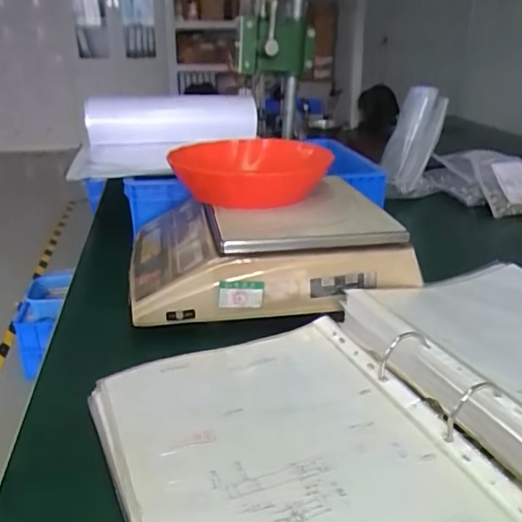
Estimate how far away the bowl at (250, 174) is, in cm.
66.7
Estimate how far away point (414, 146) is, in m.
1.002
